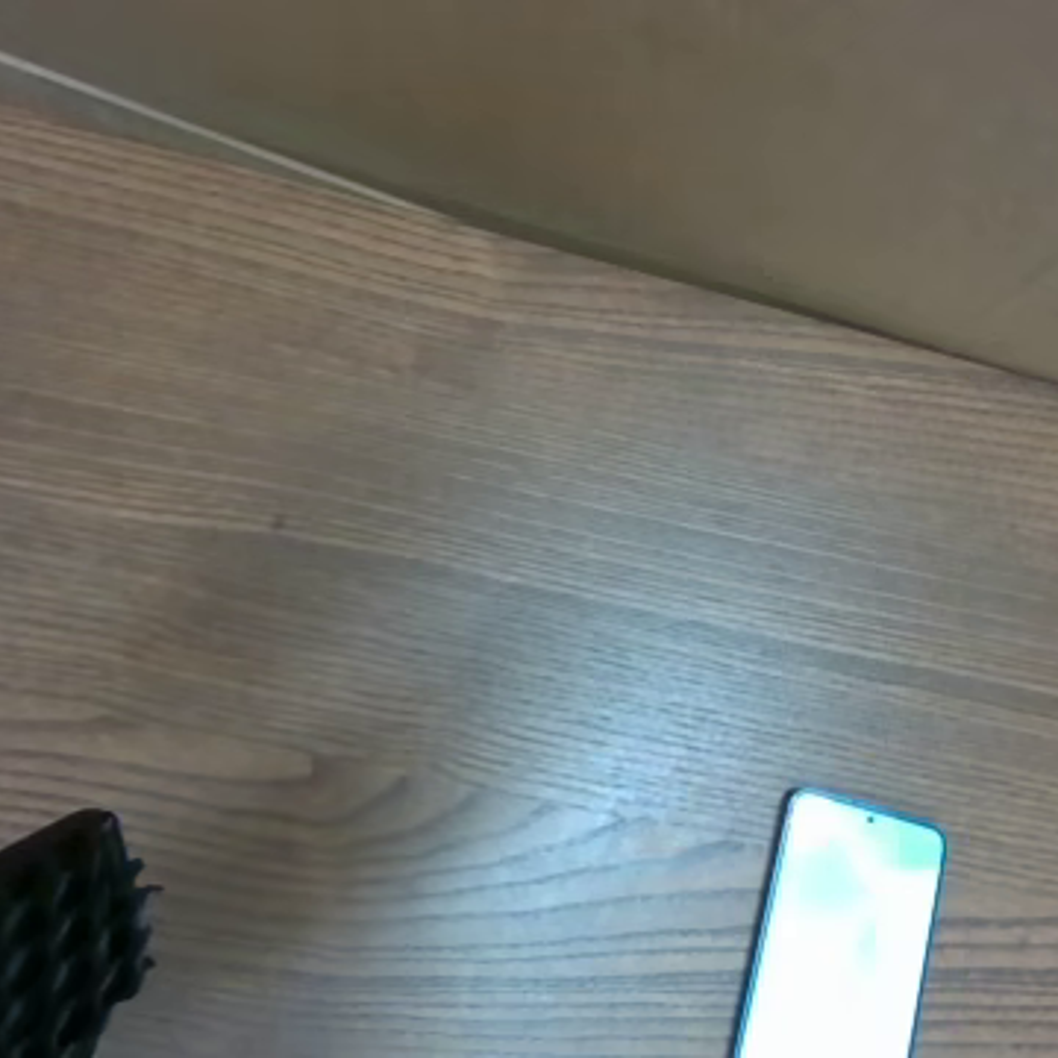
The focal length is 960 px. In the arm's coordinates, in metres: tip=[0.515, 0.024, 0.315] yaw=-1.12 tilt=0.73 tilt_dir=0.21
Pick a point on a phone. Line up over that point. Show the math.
Phone: pixel (850, 900)
Spot straight below the gripper: (435, 793)
Gap right in the picture ≈ 0.179 m
Gap up in the picture ≈ -0.044 m
Picture right, in the arm's axes = (cos(yaw), sin(yaw)) = (cos(-1.12), sin(-1.12)) = (0.436, -0.900)
Picture up, in the arm's axes = (-sin(yaw), cos(yaw)) = (0.900, 0.436)
Move = gap right × picture right + gap up × picture up = 0.179 × (0.436, -0.900) + (-0.044) × (0.900, 0.436) = (0.038, -0.180) m
New position = tip + move = (0.515, 0.024) + (0.038, -0.180) = (0.553, -0.156) m
Length of the move = √(0.038² + (-0.180)²) = 0.184 m
Lined up before moving (within 0.02 m)? 0.184 ≥ 0.02, so no
